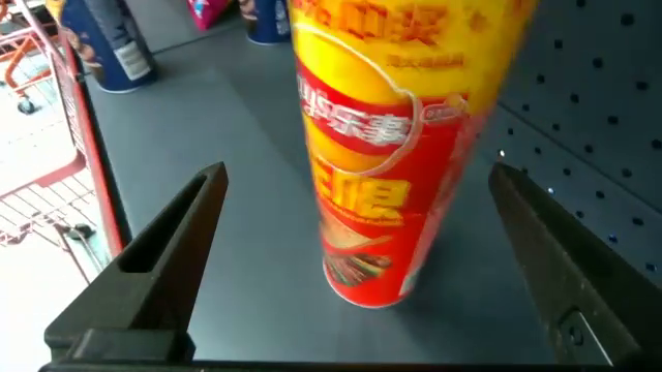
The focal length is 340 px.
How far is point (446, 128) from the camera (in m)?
0.099
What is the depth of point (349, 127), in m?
0.102
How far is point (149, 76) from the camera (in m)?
0.374
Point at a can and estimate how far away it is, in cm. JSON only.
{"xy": [97, 25], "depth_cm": 30.9}
